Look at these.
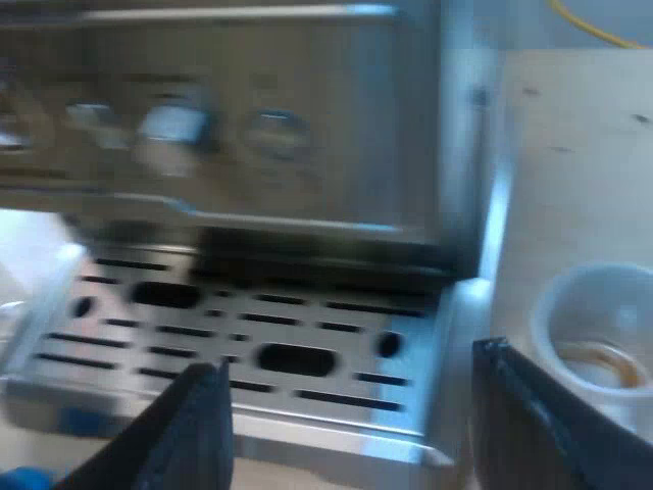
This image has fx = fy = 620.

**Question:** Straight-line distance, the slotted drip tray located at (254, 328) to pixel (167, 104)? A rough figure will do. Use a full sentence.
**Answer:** The segment joining the slotted drip tray located at (254, 328) and pixel (167, 104) has a length of 23 centimeters.

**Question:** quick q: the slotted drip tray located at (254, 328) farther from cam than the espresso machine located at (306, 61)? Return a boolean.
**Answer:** True

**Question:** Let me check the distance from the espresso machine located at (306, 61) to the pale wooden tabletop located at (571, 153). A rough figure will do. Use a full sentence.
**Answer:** The segment joining the espresso machine located at (306, 61) and the pale wooden tabletop located at (571, 153) has a length of 41 centimeters.

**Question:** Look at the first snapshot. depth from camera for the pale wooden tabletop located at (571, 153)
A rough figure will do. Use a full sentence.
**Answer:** The depth of the pale wooden tabletop located at (571, 153) is 53 centimeters.

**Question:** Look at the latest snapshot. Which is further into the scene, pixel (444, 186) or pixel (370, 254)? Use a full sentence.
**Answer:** Of pixel (444, 186) and pixel (370, 254), the camera is farther from pixel (370, 254).

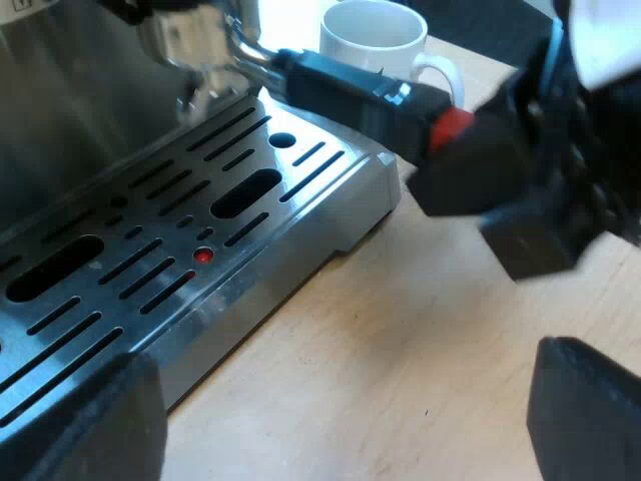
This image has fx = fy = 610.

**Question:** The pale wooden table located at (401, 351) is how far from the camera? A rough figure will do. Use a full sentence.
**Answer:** The camera depth at the pale wooden table located at (401, 351) is 37 centimeters.

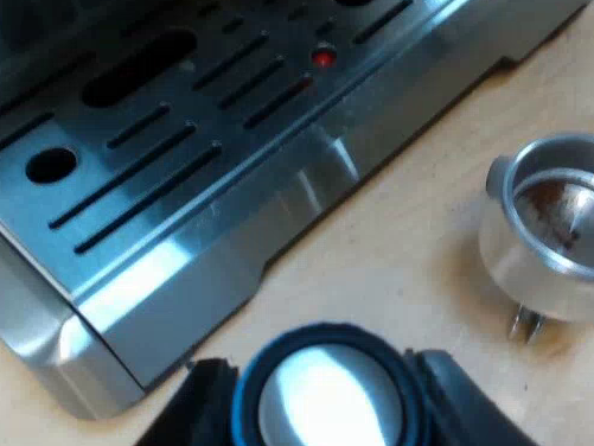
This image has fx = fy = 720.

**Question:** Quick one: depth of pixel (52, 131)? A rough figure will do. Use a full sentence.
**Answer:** The depth of pixel (52, 131) is 28 centimeters.

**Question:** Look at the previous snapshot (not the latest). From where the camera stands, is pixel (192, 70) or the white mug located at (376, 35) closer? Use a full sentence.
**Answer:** In the comparison between pixel (192, 70) and the white mug located at (376, 35), the closer to the camera is pixel (192, 70).

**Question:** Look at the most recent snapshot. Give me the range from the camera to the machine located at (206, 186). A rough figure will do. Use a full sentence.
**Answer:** The picture puts the machine located at (206, 186) at a depth of 26 centimeters.

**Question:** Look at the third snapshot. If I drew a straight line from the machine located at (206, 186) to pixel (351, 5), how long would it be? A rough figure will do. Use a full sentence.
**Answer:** The 3D distance between the machine located at (206, 186) and pixel (351, 5) comes to 12 centimeters.

